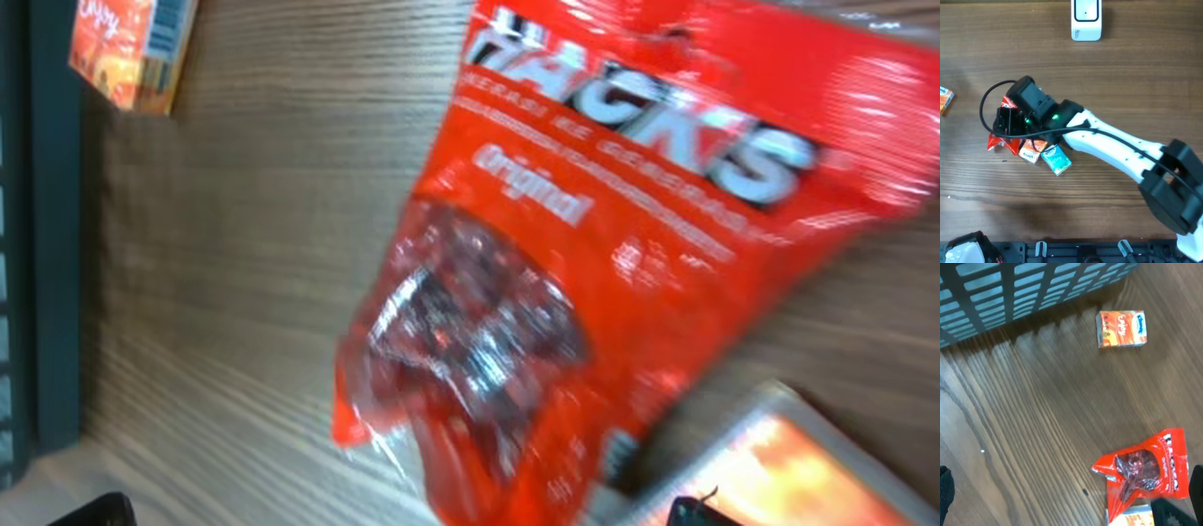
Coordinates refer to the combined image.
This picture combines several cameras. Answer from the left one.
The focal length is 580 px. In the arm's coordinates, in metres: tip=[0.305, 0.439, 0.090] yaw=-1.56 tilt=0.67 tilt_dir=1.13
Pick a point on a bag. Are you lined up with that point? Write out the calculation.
Bag: pixel (584, 298)
Going straight down, the gripper lands at: (548, 419)
Error right in the image: about 0.008 m
Error up in the image: about 0.033 m
Image right, in the arm's axes = (cos(yaw), sin(yaw)) = (cos(-1.56), sin(-1.56)) = (0.011, -1.000)
Image up, in the arm's axes = (-sin(yaw), cos(yaw)) = (1.000, 0.011)
Move = error right * image right + error up * image up = 0.008 * (0.011, -1.000) + 0.033 * (1.000, 0.011) = (0.033, -0.008) m
Target = tip + move = (0.305, 0.439) + (0.033, -0.008) = (0.338, 0.431) m
Distance to move = sqrt(0.033^2 + (-0.008)^2) = 0.034 m
Lined up (within 0.02 m)? 0.034 >= 0.02, so no
